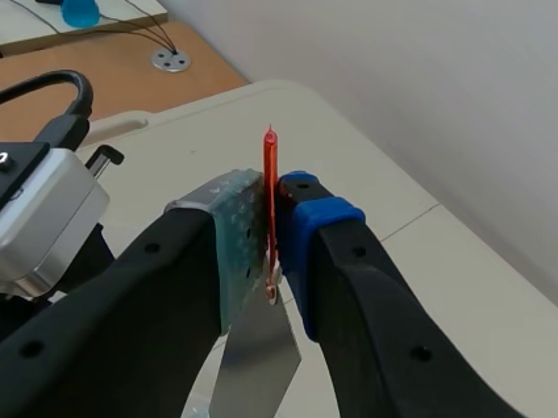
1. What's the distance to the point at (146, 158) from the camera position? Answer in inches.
21.9in
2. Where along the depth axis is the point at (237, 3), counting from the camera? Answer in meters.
0.950m
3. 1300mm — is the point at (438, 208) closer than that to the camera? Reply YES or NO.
YES
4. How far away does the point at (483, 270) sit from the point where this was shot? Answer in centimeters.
54.3cm
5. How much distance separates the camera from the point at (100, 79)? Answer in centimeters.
95.1cm
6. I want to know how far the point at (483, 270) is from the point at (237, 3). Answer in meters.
0.676m
